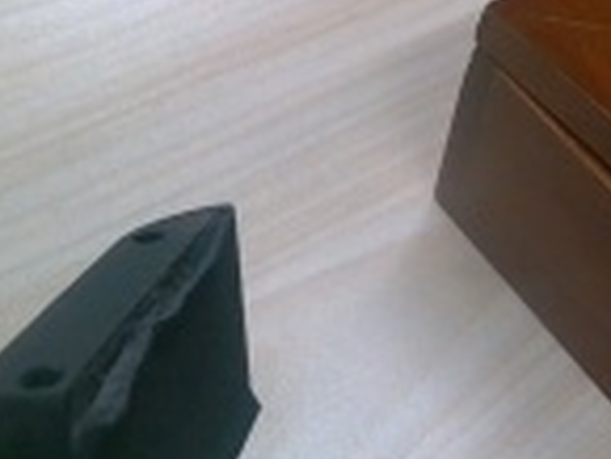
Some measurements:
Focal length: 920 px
- What's the distance to the spot at (280, 10) from the camera position? Answer in a sentence.
- It's 0.243 m away.
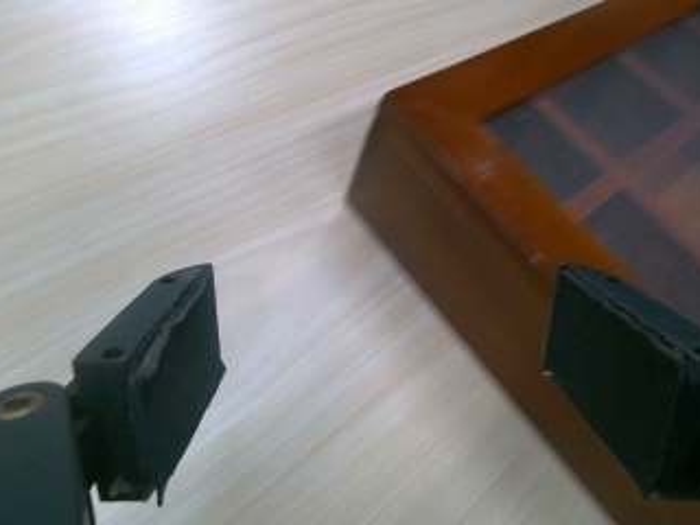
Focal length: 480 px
- What's the distance to the spot at (158, 346) from the camera position? Answer in a sentence.
- It's 0.069 m away.
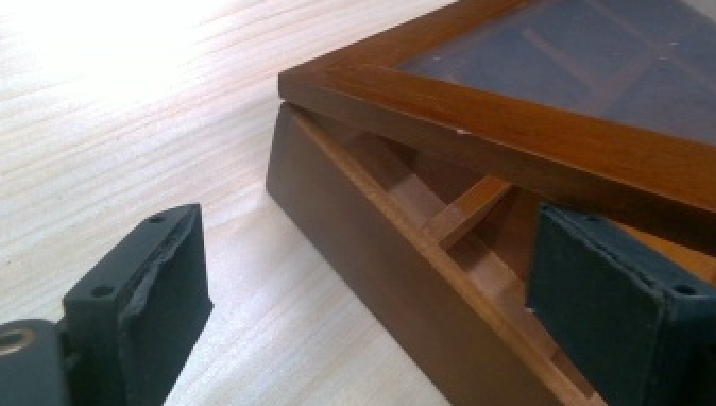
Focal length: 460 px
- What's the distance to the spot at (137, 120) from the camera position? Answer in a sentence.
- It's 0.200 m away.
